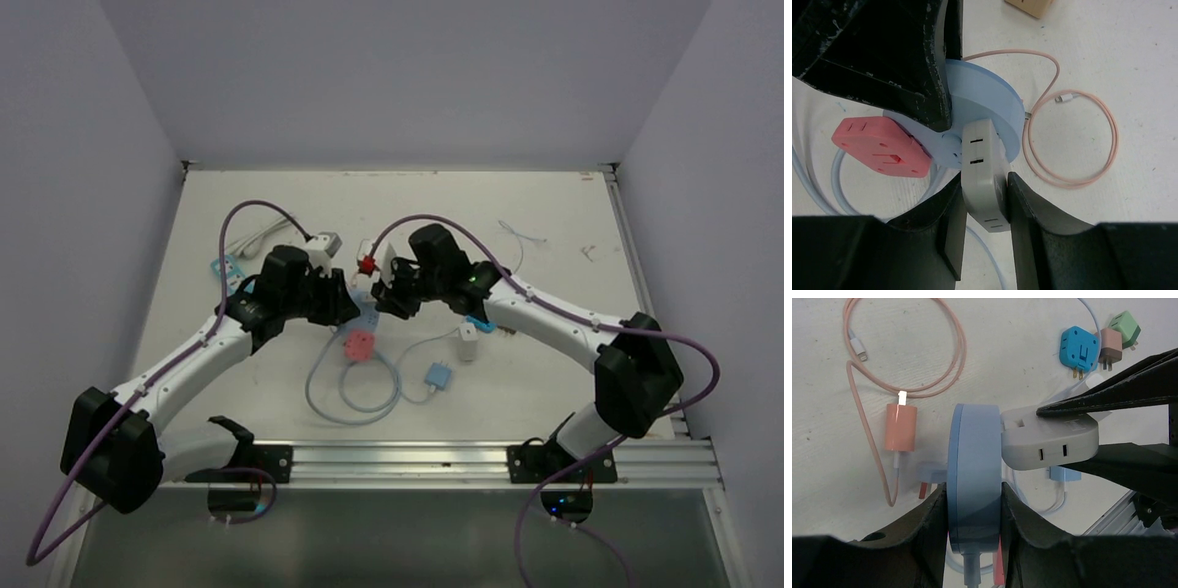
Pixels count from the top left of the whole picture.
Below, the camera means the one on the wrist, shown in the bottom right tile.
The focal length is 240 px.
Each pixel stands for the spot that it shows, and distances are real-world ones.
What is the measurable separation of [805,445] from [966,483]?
7.18 inches

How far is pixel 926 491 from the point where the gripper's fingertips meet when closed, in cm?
13.0

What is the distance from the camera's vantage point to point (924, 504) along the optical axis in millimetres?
103

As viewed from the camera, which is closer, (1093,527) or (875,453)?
(875,453)

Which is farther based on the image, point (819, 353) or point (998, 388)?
point (998, 388)

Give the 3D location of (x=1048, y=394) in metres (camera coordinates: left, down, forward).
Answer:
(-0.086, -0.073, 0.337)

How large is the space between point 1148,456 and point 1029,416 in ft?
0.221

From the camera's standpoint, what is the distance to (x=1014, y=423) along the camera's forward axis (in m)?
0.147

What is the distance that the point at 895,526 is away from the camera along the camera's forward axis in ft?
0.263

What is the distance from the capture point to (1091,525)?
1.258 ft

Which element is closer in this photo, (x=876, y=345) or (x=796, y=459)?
(x=796, y=459)

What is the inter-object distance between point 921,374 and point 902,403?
0.166 feet

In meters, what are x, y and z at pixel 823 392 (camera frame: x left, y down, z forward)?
(0.154, -0.049, 0.216)

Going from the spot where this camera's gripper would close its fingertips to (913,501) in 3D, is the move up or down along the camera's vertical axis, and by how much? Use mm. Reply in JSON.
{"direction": "down", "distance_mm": 37}

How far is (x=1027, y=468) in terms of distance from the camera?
0.130m

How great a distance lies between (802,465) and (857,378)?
95mm

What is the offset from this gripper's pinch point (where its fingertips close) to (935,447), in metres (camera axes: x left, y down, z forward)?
(0.052, -0.022, 0.116)

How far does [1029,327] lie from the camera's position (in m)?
0.320

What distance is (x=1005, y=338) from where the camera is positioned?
0.303 meters

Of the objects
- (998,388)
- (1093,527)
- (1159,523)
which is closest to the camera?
(998,388)

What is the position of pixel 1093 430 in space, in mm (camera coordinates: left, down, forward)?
(-55, -7, 123)

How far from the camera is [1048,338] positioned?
33.5 cm

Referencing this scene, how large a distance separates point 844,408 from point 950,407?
0.106 meters

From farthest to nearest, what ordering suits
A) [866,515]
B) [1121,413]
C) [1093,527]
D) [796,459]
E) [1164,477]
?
[1121,413]
[1093,527]
[866,515]
[796,459]
[1164,477]

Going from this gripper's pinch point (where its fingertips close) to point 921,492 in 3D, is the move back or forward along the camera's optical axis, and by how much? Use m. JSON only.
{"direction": "forward", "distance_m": 0.109}

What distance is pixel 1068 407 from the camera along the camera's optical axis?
130mm
